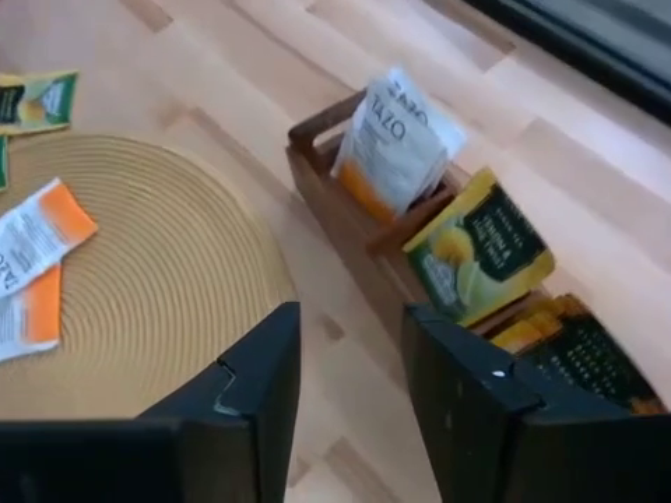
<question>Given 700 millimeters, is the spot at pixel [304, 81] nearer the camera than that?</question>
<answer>yep</answer>
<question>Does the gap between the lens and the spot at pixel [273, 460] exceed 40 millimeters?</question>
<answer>yep</answer>
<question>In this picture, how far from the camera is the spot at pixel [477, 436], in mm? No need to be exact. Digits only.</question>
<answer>72</answer>
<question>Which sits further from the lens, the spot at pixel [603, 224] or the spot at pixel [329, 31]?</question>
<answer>spot at pixel [329, 31]</answer>
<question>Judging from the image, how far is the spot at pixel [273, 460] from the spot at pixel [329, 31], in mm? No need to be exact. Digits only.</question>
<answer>391</answer>
